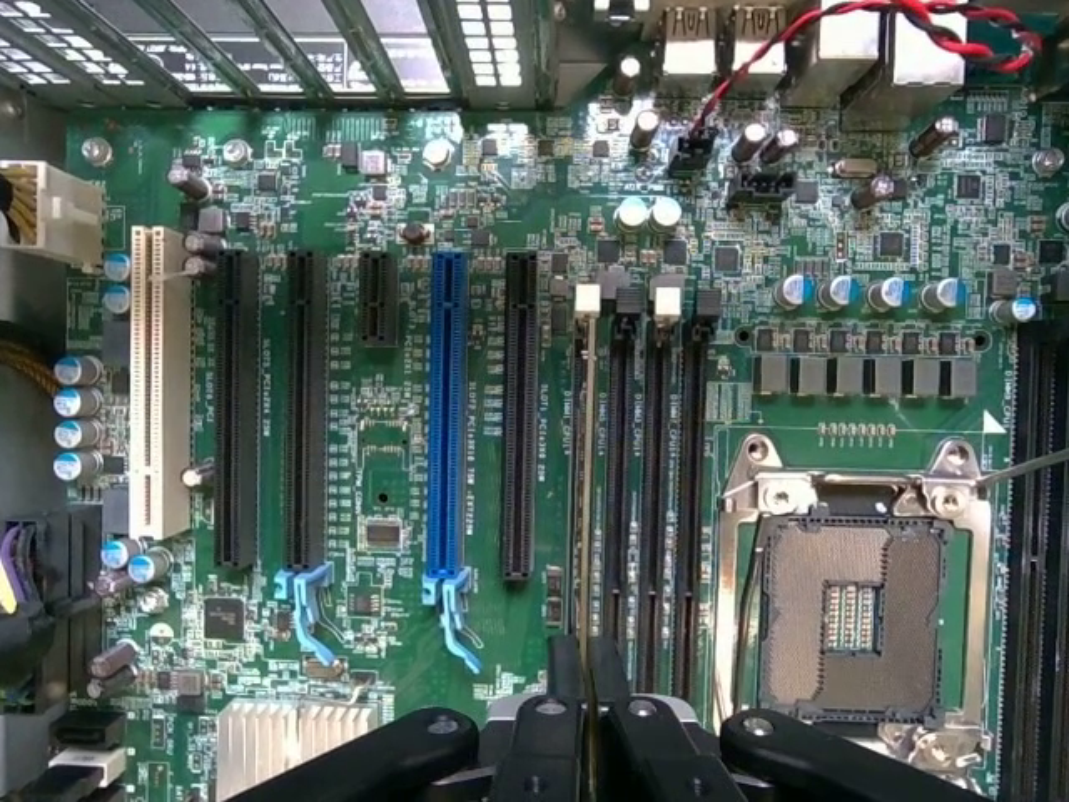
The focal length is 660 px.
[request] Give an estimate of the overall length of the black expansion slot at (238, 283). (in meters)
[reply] It's 0.090 meters long.
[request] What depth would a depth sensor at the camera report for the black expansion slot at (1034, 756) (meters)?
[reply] 0.186 meters.
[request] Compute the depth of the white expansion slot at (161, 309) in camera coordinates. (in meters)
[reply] Estimated at 0.178 meters.
